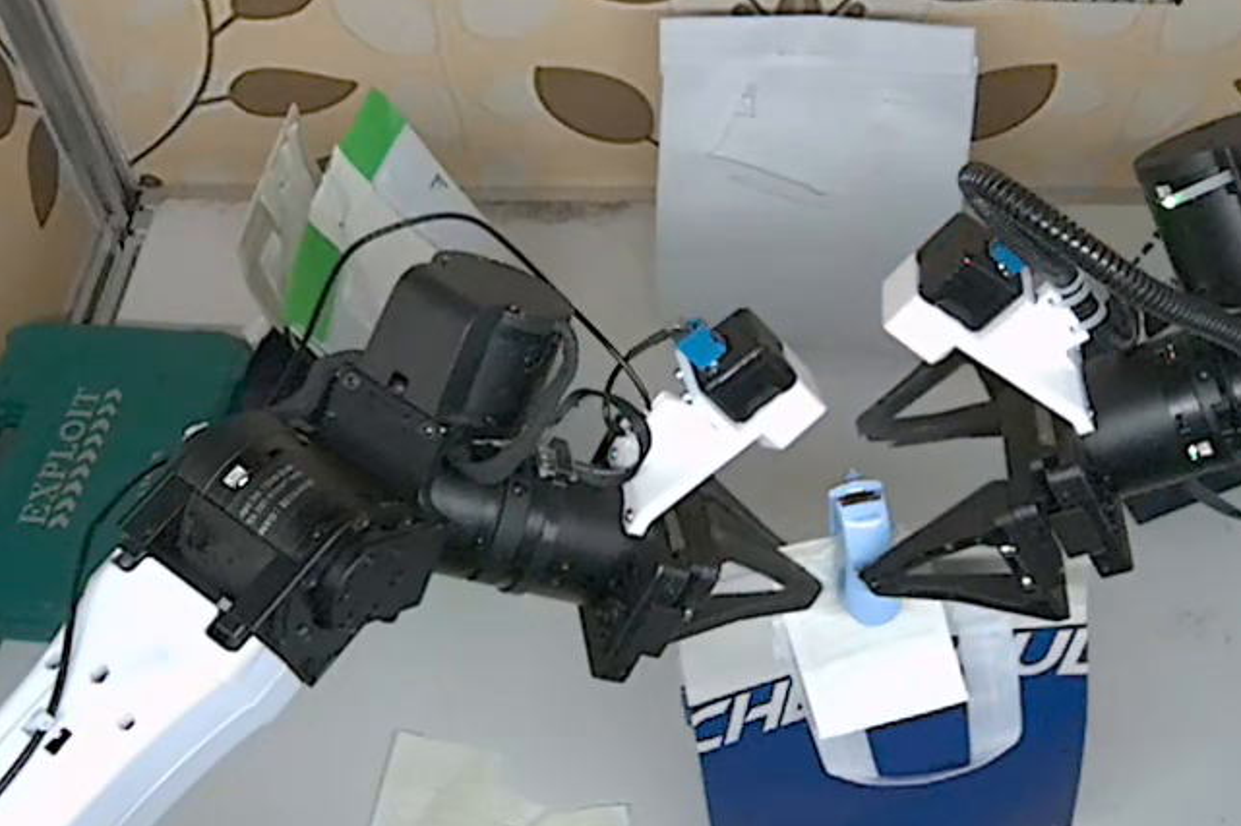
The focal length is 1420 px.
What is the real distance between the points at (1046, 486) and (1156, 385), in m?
0.06
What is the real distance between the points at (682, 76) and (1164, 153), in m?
0.55
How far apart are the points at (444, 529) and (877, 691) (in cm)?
24.5
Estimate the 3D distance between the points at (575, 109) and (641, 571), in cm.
72.1
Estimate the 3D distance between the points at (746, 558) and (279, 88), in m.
0.77
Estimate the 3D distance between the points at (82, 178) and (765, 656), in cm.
86.3
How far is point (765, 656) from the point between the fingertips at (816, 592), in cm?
4.1
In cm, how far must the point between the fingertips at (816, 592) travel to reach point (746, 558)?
5.7
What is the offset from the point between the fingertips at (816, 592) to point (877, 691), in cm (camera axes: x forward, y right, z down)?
2.7, 3.0, 5.0
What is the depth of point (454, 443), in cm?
50.5
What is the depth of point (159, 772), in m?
0.44
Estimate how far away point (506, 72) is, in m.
1.17
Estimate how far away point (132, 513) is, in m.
0.47
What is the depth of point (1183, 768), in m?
0.91
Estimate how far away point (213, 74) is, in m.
1.18
